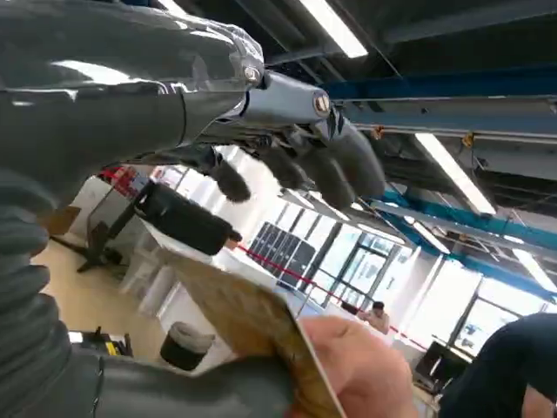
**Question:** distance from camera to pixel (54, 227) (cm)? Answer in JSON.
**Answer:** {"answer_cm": 133}

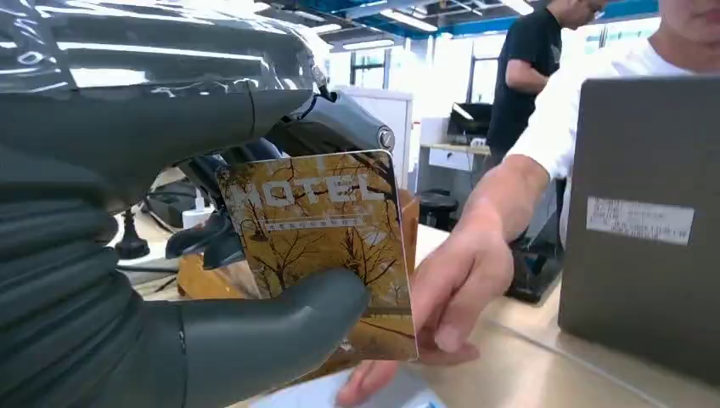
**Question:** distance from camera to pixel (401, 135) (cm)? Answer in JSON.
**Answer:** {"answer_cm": 66}

